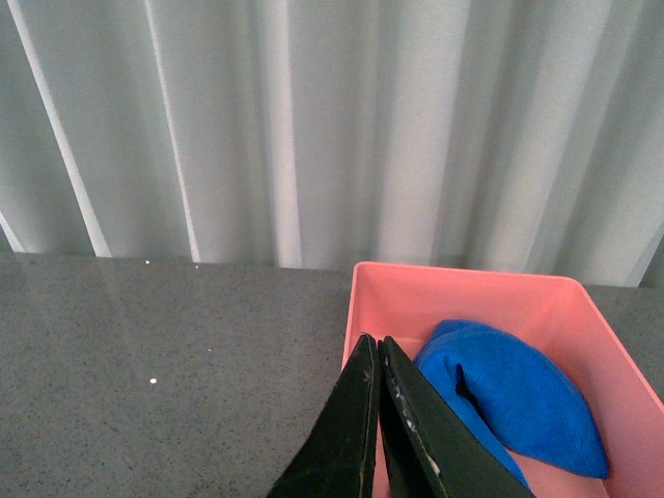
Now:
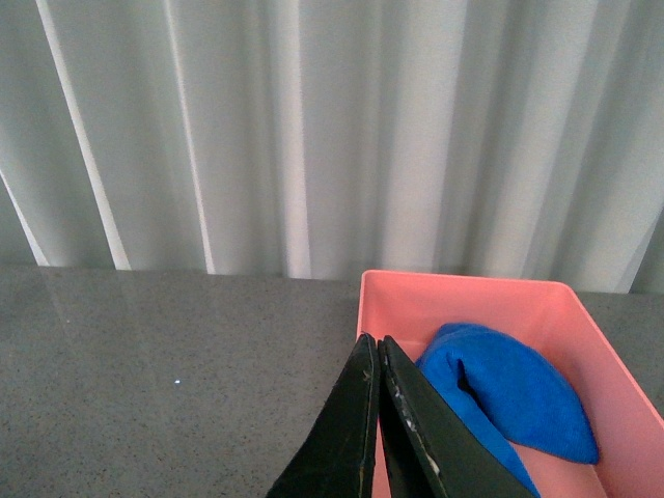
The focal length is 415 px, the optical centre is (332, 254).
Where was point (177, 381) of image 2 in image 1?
[154, 380]
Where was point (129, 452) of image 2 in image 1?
[96, 460]
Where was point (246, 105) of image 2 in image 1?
[231, 80]
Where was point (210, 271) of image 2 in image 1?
[195, 259]
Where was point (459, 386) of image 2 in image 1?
[457, 392]
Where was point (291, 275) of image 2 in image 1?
[280, 264]
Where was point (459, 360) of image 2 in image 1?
[458, 365]
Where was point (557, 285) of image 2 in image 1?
[565, 280]
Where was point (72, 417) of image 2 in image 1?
[37, 420]
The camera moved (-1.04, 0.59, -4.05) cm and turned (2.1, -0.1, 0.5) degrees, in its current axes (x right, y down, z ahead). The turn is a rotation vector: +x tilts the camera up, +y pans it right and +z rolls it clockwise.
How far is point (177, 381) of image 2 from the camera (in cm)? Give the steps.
Same point in image 1: (154, 380)
Lens distortion: small
With the camera's turn undone = (154, 380) rotated by (-2.1, 0.1, -0.5) degrees = (154, 398)
Shift in x = 154 − 177 = -23 px
Pixels from centre = 154 − 332 = -178 px
Depth = (focal length × move right − pixels from centre × move ahead) ÷ shift = (415 × (-1.04) − (-178) × (-4.05)) ÷ (-23) = (-431.6 − 720.9) ÷ (-23) = -1152.5 ÷ (-23) = 50.1 cm
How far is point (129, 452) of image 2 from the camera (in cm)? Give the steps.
Same point in image 1: (96, 460)
Lens distortion: small
With the camera's turn undone = (96, 460) rotated by (-2.1, 0.1, -0.5) degrees = (94, 481)
Shift in x = 94 − 129 = -35 px
Pixels from centre = 94 − 332 = -238 px
Depth = (focal length × move right − pixels from centre × move ahead) ÷ shift = (415 × (-1.04) − (-238) × (-4.05)) ÷ (-35) = (-431.6 − 963.9) ÷ (-35) = -1395.5 ÷ (-35) = 39.9 cm
